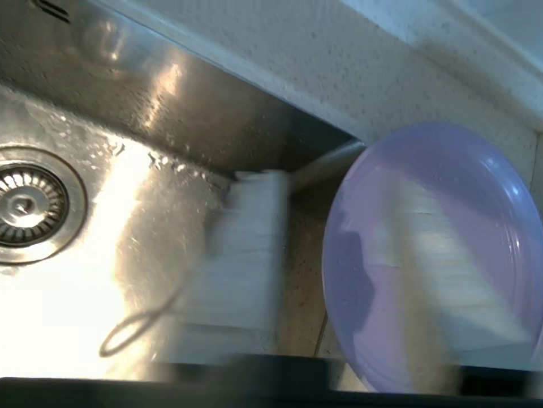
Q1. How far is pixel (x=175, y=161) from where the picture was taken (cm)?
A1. about 43 centimeters

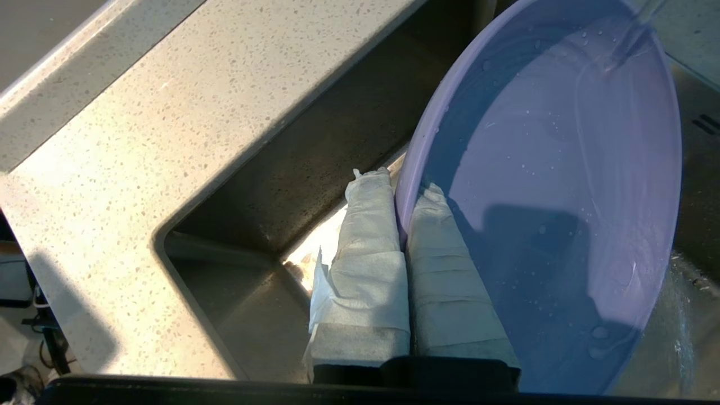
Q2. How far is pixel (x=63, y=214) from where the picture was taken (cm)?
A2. about 31 centimeters

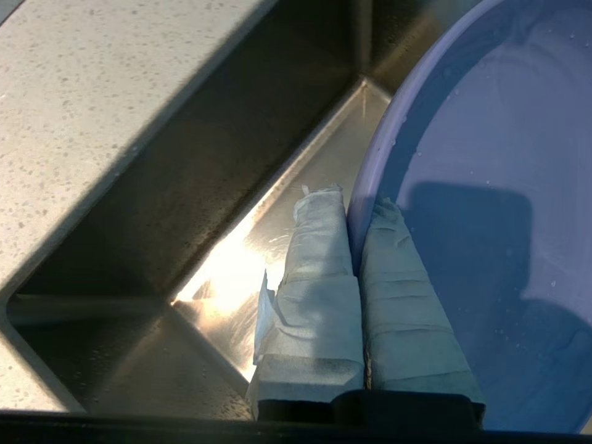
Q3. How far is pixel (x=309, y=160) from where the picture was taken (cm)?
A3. about 46 centimeters

